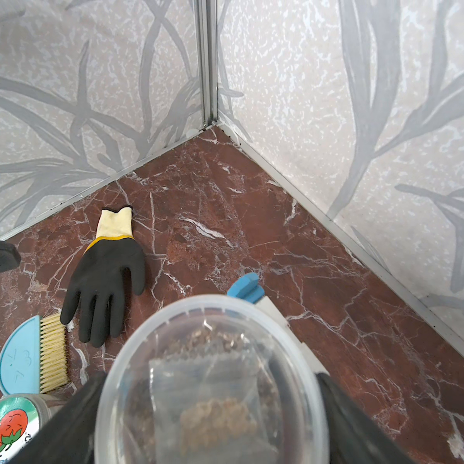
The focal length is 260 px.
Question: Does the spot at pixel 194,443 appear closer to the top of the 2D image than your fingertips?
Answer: No.

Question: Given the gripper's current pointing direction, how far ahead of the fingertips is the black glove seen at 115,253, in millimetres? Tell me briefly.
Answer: 341 millimeters from the fingertips.

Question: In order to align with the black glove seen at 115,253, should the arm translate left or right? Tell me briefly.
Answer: Looks like left.

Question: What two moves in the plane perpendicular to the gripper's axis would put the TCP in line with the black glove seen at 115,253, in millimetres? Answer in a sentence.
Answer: Shift 172 millimeters to the left and 152 millimeters down.

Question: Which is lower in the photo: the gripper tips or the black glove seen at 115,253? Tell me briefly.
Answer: The gripper tips are lower in the photo.

